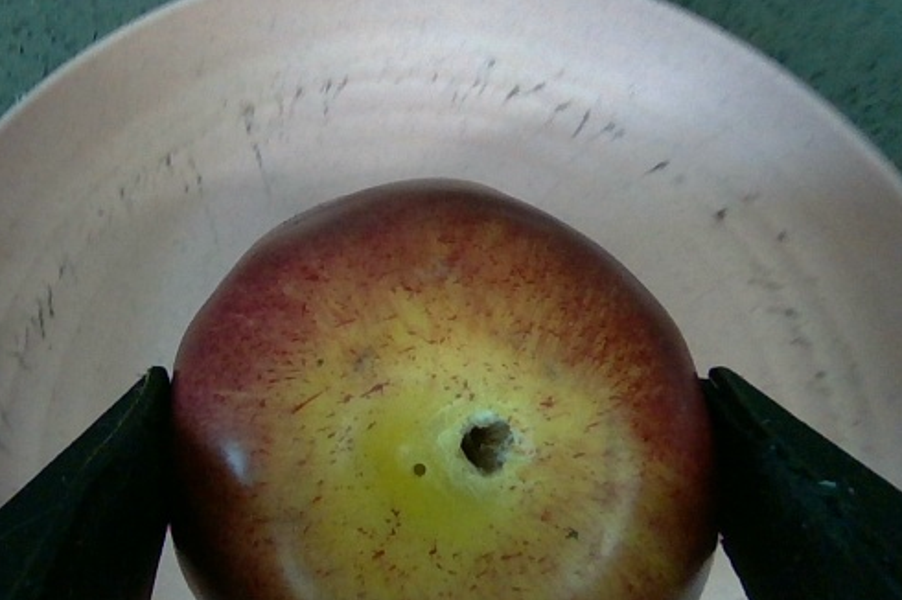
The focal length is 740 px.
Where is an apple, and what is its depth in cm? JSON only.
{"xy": [444, 438], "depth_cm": 7.7}
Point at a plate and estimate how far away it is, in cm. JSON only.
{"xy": [284, 89], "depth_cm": 18.7}
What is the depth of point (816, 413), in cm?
15.3
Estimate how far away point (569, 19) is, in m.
0.178
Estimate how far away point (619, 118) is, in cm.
18.0
